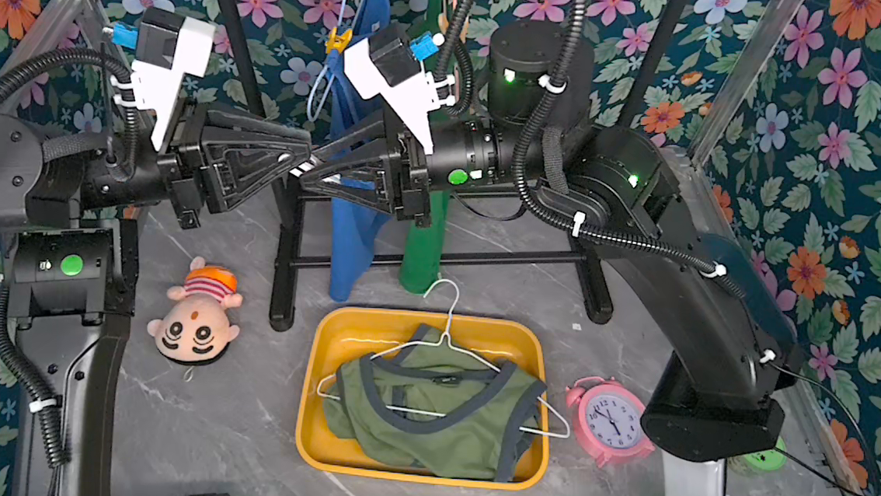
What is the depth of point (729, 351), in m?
0.438
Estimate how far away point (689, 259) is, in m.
0.423
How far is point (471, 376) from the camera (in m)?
0.837
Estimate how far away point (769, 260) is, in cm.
106.0
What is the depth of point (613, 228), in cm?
40.3
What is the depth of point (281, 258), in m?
1.036
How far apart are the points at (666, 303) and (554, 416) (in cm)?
42.9
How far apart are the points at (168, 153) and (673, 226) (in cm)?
36.9
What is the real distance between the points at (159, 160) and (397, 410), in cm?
57.1
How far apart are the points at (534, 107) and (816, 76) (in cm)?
80.9
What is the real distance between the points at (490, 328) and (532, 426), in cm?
15.7
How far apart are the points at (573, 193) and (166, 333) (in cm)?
70.8
